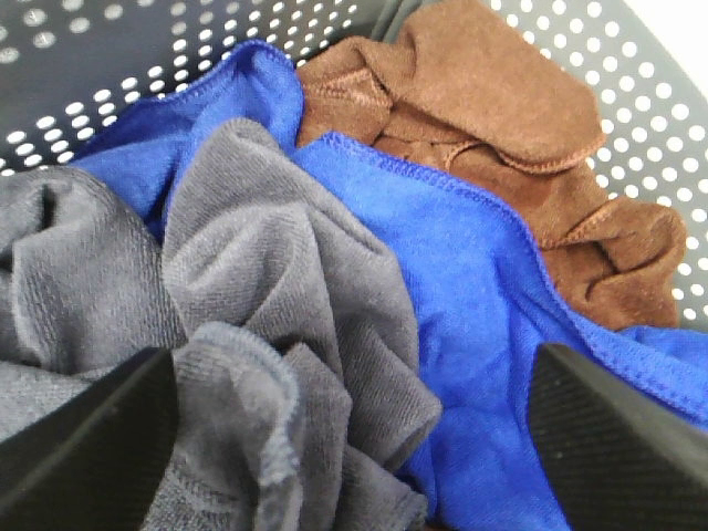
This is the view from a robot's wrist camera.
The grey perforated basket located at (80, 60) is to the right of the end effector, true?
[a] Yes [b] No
[b] No
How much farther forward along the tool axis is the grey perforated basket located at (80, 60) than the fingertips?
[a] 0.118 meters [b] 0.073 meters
[b] 0.073 meters
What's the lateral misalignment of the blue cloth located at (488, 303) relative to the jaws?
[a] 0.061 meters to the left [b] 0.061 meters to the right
[b] 0.061 meters to the right
